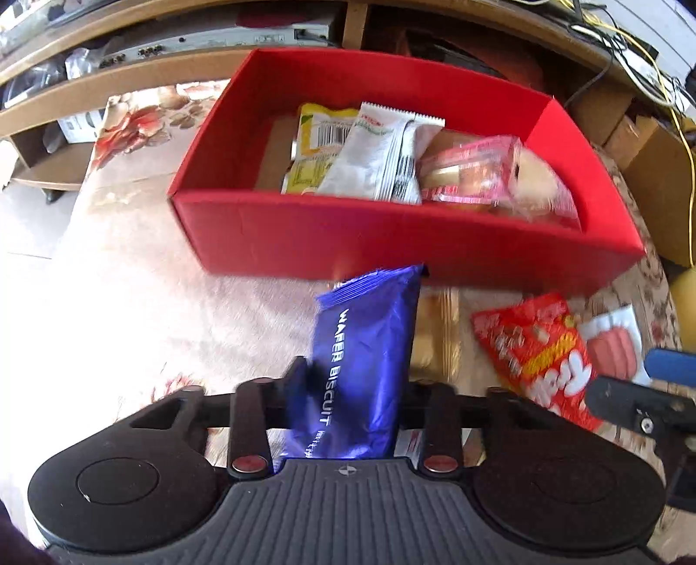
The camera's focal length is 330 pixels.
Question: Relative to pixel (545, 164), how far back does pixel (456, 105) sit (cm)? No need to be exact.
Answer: 5 cm, approximately.

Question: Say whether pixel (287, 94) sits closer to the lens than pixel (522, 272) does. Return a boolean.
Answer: false

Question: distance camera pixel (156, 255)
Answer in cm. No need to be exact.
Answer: It's 19 cm away.

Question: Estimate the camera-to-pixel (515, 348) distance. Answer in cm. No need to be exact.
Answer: Its depth is about 17 cm.

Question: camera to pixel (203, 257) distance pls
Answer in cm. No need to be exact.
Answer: Approximately 17 cm.

